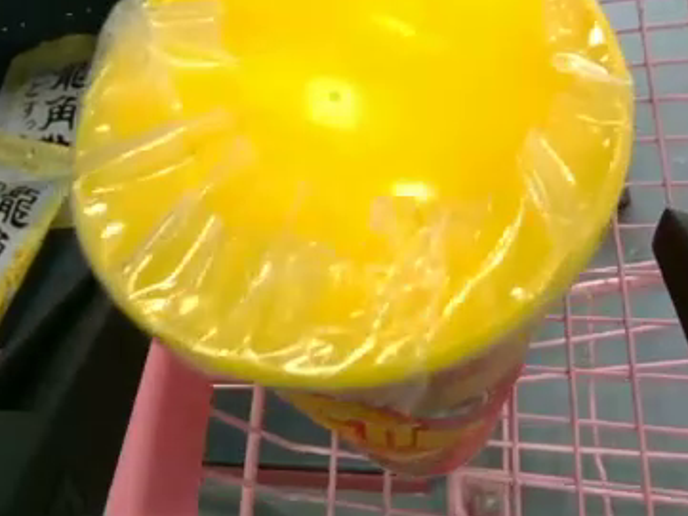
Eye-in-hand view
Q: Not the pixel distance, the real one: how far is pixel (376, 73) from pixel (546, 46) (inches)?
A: Estimated: 0.7 inches.
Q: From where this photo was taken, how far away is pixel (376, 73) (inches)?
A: Pixel (376, 73) sits about 2.7 inches away.
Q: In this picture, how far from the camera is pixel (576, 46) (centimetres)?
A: 6.6 centimetres or so.
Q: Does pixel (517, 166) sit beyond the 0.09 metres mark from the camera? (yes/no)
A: No.
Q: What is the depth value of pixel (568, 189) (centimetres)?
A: Depth: 6.3 centimetres.
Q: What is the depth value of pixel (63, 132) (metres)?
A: 0.515 metres from the camera.
